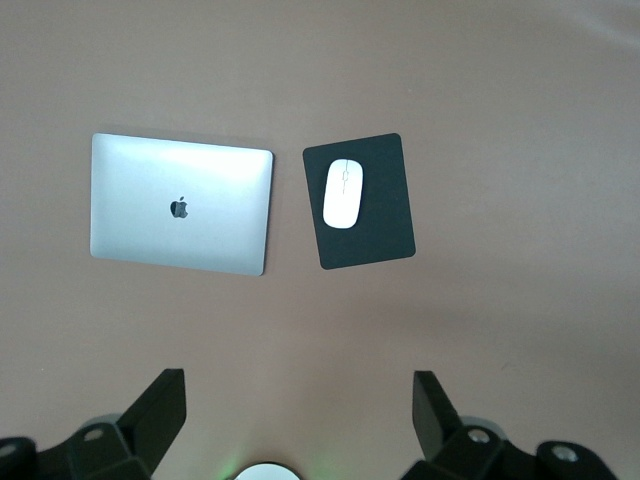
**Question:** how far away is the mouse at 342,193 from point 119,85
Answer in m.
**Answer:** About 0.411 m

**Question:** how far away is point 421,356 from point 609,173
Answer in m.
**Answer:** About 0.441 m

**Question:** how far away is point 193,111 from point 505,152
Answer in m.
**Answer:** About 0.522 m

